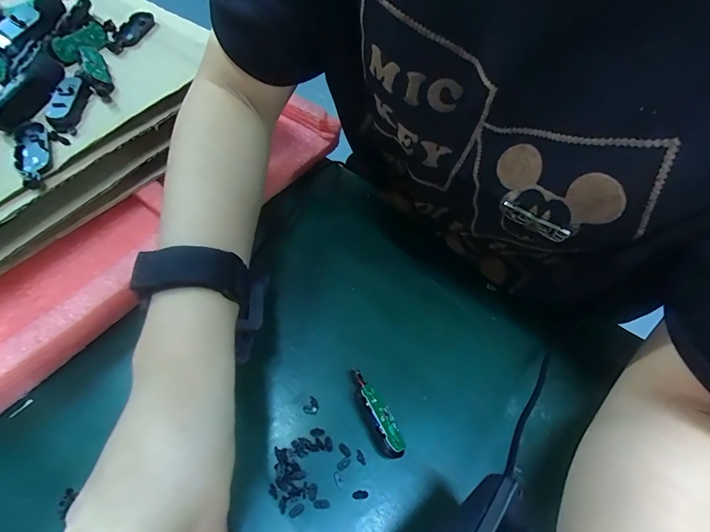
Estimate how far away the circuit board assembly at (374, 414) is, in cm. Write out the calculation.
Endpoints: (356, 369), (397, 458)
Actual span ≈ 6.3 cm
Span in the image = sqrt((397 - 356)^2 + (458 - 369)^2) = 98 px
Focal length ≈ 360 px
Distance from the camera = focal length * actual span / span in the image = 360 * 6.3 / 98 = 23.1 cm
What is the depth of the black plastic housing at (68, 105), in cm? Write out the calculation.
Endpoints: (79, 76), (56, 131)
Actual span ≈ 4.3 cm
Span in the image = sqrt((79 - 56)^2 + (131 - 76)^2) = 60 px
Distance from the camera = focal length * actual span / span in the image = 360 * 4.3 / 60 = 25.8 cm
